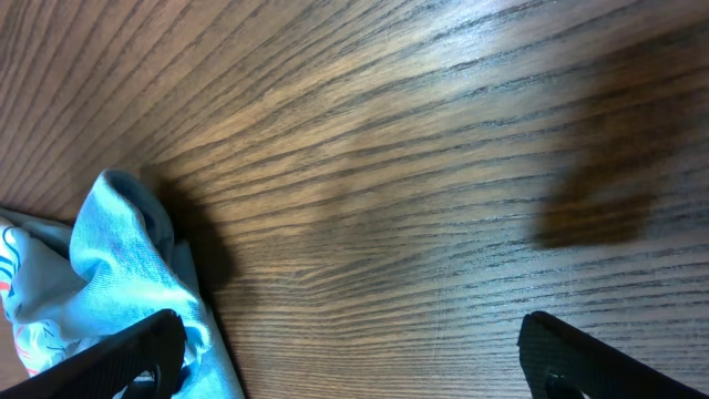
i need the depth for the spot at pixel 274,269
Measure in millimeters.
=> Approximately 170 millimeters.
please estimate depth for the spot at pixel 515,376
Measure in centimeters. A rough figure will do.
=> Approximately 13 centimeters.
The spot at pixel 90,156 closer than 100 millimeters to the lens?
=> No.
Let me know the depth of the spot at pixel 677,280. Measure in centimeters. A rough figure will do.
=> Approximately 10 centimeters.
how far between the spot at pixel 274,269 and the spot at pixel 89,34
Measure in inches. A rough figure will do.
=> Approximately 5 inches.
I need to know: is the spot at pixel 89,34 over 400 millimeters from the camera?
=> No.
